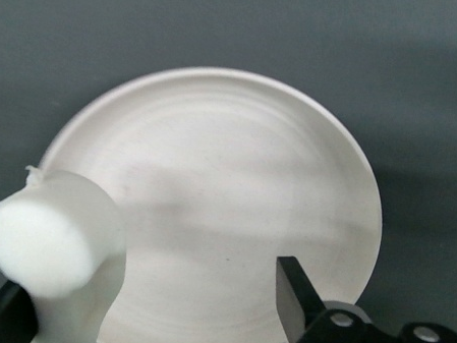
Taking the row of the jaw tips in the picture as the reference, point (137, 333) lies below it.
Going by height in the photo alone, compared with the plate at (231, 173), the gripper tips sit lower.
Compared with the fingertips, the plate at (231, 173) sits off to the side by 3.6cm right.
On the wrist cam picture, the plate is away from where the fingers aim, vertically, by 3.3cm up.
